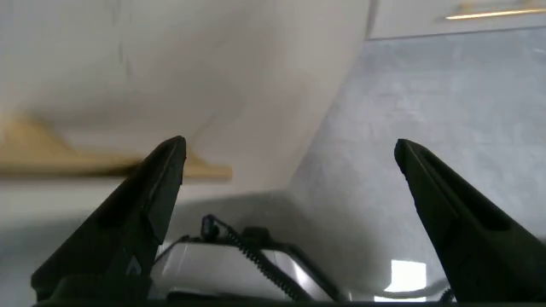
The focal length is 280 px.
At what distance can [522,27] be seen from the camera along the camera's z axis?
0.625 m

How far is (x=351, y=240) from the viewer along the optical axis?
0.733 metres

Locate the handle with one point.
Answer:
(101, 158)

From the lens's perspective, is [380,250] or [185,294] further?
[380,250]

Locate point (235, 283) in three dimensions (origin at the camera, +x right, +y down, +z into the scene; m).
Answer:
(-0.071, 0.250, 0.531)

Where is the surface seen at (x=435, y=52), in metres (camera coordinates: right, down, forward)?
(0.435, -0.270, 0.736)

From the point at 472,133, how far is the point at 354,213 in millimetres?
357

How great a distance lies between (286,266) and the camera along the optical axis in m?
0.518

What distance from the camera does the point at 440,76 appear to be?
0.727m

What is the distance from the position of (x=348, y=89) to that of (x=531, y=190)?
19.43 inches

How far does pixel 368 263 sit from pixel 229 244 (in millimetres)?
394

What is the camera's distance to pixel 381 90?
2.490ft

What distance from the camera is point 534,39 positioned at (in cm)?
68.4

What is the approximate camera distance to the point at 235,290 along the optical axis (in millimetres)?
531

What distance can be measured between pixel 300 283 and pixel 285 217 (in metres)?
0.275

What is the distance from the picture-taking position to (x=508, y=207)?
653 mm

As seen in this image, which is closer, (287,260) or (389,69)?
(287,260)
